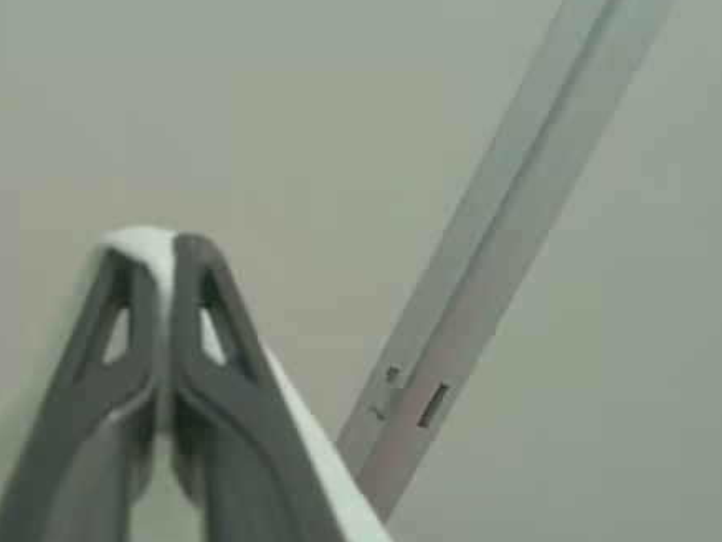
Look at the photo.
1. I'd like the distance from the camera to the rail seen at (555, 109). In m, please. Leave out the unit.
0.571
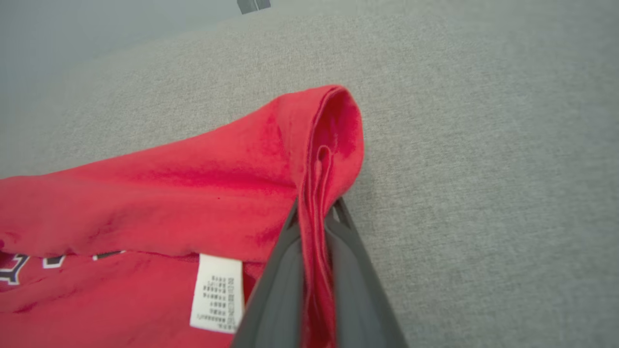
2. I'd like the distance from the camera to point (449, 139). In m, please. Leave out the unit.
0.147
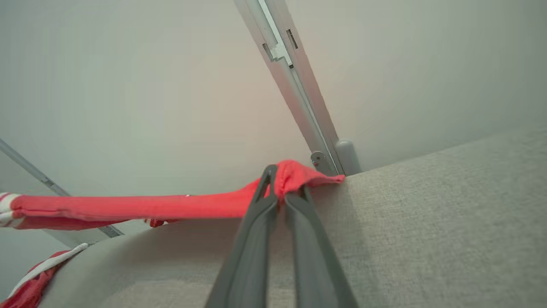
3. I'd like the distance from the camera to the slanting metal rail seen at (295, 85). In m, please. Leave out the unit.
0.427
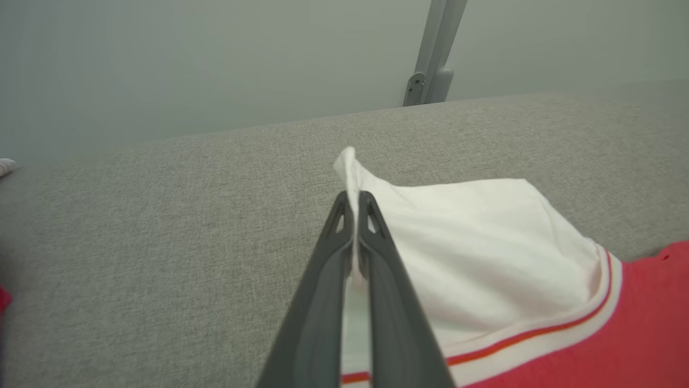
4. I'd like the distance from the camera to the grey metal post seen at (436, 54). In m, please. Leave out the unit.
0.497
